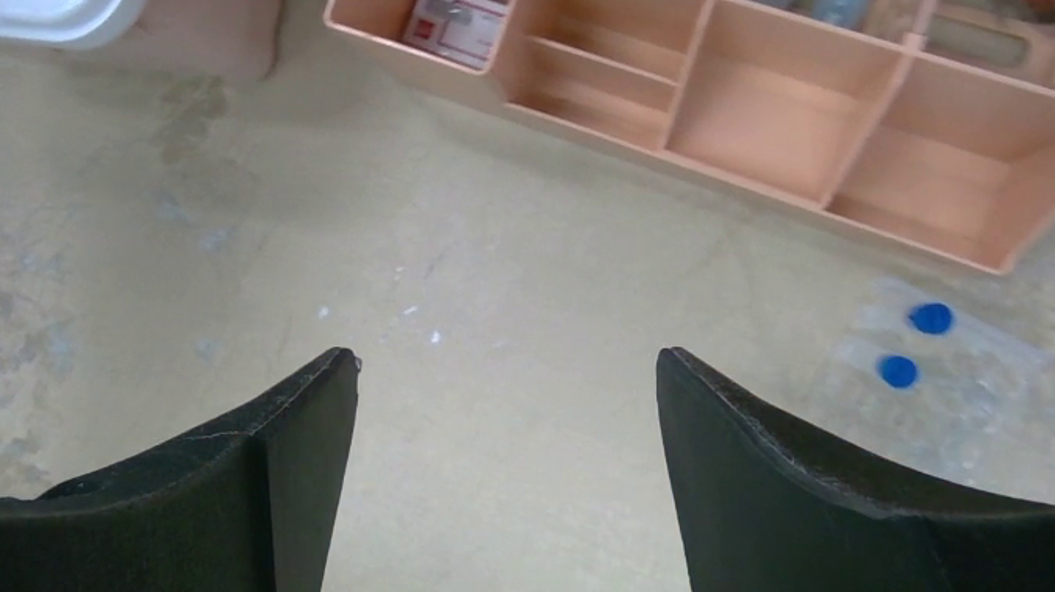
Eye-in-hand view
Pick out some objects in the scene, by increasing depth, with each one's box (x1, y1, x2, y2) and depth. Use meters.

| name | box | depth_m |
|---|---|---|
| blue round object | [908, 301, 955, 336] | 0.337 |
| clear plastic bag | [810, 278, 1049, 483] | 0.341 |
| blue round object | [877, 355, 919, 391] | 0.342 |

